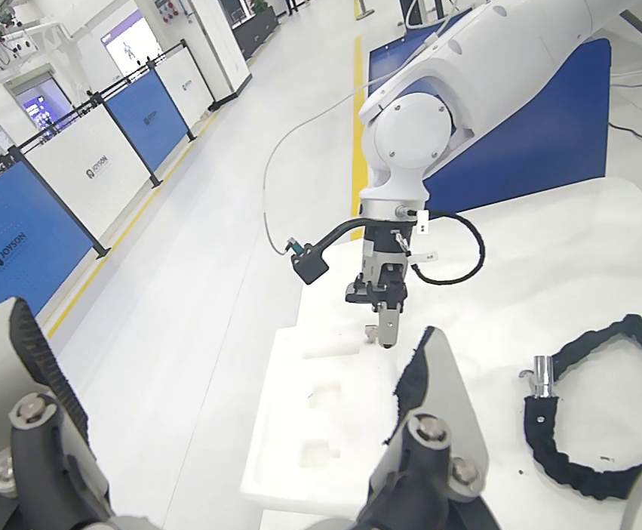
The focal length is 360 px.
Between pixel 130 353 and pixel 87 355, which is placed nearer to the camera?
pixel 130 353

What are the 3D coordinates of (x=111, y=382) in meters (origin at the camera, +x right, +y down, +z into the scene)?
(-1.145, 0.640, 1.752)

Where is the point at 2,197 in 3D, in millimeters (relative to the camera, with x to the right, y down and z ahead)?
(-2619, -614, 2557)

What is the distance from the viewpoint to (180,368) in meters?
1.650

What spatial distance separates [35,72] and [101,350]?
6.159 m

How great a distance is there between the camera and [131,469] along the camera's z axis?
4.193 ft

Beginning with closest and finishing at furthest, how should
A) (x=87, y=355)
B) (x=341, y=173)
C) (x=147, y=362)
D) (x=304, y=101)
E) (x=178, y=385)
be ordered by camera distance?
(x=178, y=385), (x=147, y=362), (x=87, y=355), (x=341, y=173), (x=304, y=101)

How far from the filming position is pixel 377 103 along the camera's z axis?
0.440 metres

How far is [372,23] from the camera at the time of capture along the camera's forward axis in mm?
5708

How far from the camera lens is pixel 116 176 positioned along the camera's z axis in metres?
3.772

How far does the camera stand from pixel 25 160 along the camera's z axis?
2.794 meters

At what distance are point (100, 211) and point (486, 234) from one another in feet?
12.392

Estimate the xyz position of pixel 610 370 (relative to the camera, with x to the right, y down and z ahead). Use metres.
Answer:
(0.344, 0.126, 0.480)

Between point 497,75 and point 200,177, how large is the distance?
12.636ft

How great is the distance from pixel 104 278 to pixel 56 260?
1.740 ft

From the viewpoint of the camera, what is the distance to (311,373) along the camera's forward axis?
1.888ft

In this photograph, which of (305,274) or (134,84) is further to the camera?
(134,84)

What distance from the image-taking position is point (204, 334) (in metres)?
1.794

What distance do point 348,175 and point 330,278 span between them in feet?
6.157

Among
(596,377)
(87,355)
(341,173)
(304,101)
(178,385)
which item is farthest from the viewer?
(304,101)

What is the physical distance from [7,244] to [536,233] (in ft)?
11.299

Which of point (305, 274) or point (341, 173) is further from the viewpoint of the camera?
point (341, 173)

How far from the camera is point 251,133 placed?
168.39 inches
